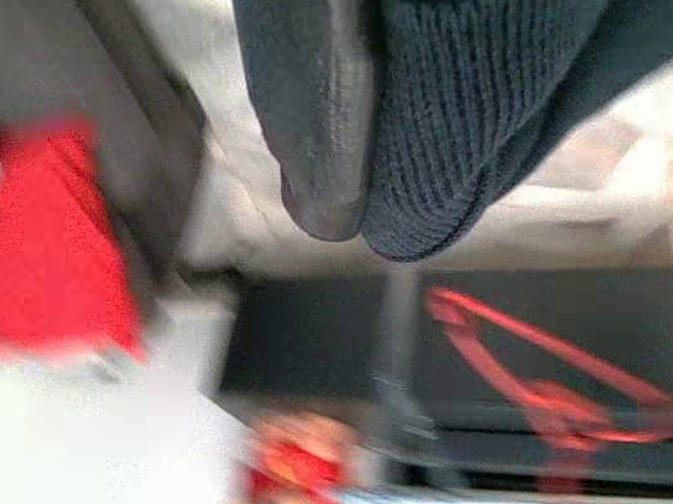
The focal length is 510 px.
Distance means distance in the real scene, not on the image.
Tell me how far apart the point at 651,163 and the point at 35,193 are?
46.65 inches

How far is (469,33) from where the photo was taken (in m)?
0.073

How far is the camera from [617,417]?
93.0cm

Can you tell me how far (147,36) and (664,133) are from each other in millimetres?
1073

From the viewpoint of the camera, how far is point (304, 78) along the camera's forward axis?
8.7 centimetres

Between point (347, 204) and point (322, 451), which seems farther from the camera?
point (322, 451)

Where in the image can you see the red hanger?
[543,380]

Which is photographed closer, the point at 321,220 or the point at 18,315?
the point at 321,220

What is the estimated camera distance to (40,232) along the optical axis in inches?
28.90

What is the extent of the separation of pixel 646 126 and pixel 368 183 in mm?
1169

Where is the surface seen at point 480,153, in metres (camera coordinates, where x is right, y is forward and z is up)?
(0.020, 0.072, 0.014)

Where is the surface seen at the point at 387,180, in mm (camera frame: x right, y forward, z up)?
(8, 76, 11)

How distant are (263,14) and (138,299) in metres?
0.805

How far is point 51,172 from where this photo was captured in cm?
70.9

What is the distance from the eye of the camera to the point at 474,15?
71 millimetres

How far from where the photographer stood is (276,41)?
88mm

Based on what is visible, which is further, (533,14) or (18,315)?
(18,315)

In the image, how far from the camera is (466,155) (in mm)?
72
